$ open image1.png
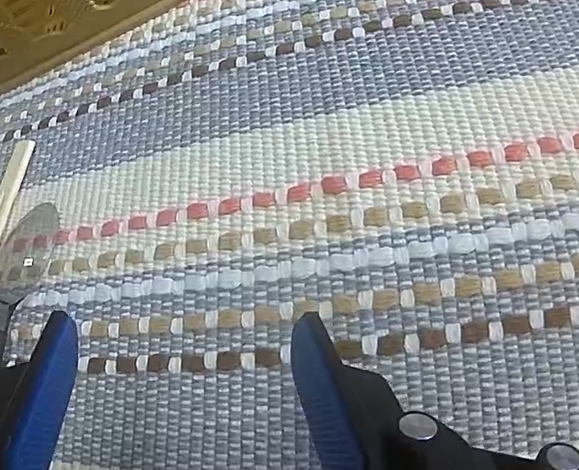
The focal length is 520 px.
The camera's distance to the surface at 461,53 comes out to 18.0 cm.
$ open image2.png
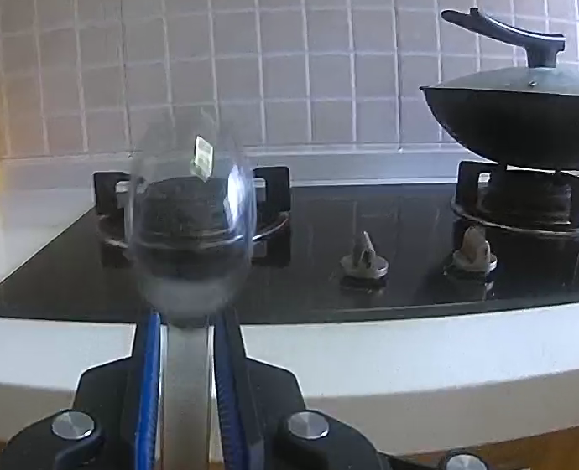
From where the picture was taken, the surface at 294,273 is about 43.9 cm away.
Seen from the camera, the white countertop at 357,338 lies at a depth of 33.6 cm.
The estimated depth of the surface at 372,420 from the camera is 28.1 cm.
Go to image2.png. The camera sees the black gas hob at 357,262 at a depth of 40.4 cm.
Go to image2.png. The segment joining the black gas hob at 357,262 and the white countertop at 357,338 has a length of 8.3 cm.
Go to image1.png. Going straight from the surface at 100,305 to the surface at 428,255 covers 11.8 cm.
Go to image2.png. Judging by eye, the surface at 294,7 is 75.8 cm from the camera.
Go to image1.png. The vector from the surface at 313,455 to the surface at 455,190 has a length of 9.2 cm.
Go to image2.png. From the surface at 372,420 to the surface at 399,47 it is 66.0 cm.
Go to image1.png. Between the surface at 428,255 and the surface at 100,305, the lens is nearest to the surface at 428,255.
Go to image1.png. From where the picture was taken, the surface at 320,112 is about 18.9 cm away.
